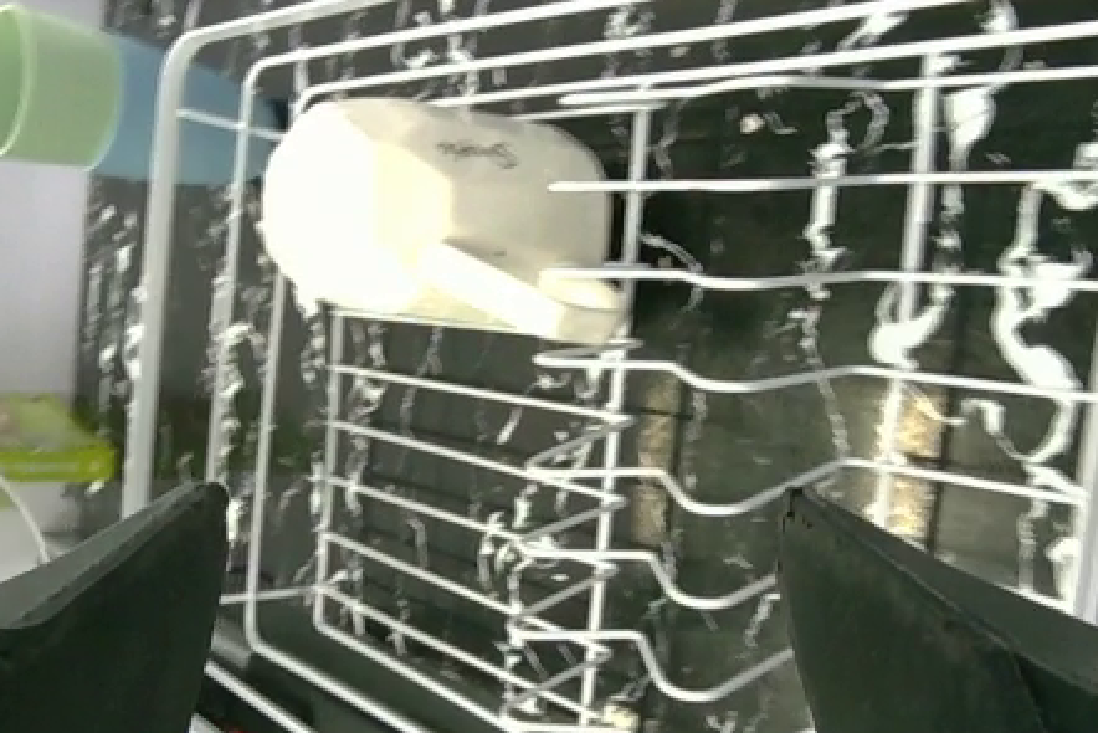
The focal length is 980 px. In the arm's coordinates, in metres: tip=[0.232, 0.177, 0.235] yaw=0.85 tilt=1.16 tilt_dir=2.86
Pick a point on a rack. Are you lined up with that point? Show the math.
Rack: pixel (1034, 13)
Spot straight below the gripper: (984, 494)
Offset right in the image ≈ 0.025 m
Offset up in the image ≈ 0.149 m
Image right, in the arm's axes = (cos(yaw), sin(yaw)) = (cos(0.85), sin(0.85)) = (0.660, 0.751)
Image up, in the arm's axes = (-sin(yaw), cos(yaw)) = (-0.751, 0.660)
Move = offset right × image right + offset up × image up = 0.025 × (0.660, 0.751) + 0.149 × (-0.751, 0.660) = (-0.095, 0.117) m
Target = tip + move = (0.232, 0.177) + (-0.095, 0.117) = (0.137, 0.294) m
Distance to move = √((-0.095)² + 0.117²) = 0.151 m
Lined up (within 0.02 m)? 0.151 ≥ 0.02, so no
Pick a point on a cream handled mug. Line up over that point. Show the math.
Cream handled mug: pixel (411, 209)
Spot straight below the gripper: (984, 494)
Offset right in the image ≈ -0.133 m
Offset up in the image ≈ 0.094 m
Image right, in the arm's axes = (cos(yaw), sin(yaw)) = (cos(0.85), sin(0.85)) = (0.660, 0.751)
Image up, in the arm's axes = (-sin(yaw), cos(yaw)) = (-0.751, 0.660)
Move = offset right × image right + offset up × image up = -0.133 × (0.660, 0.751) + 0.094 × (-0.751, 0.660) = (-0.158, -0.038) m
Target = tip + move = (0.232, 0.177) + (-0.158, -0.038) = (0.074, 0.139) m
Distance to move = √((-0.158)² + (-0.038)²) = 0.163 m
Lined up before the move (within 0.02 m)? 0.163 ≥ 0.02, so no
